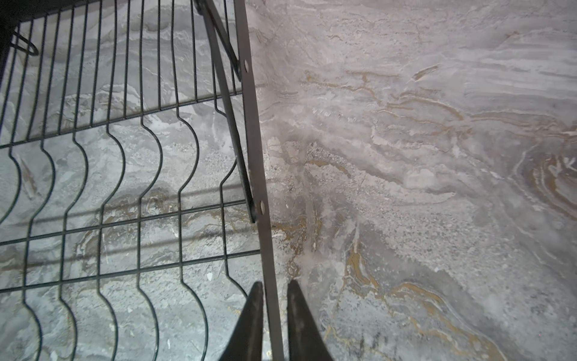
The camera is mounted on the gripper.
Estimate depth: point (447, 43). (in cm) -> 18.5cm
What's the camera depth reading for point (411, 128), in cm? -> 17.3cm
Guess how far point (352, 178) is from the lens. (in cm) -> 17.1cm
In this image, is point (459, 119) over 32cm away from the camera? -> No
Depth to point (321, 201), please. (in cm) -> 17.0cm
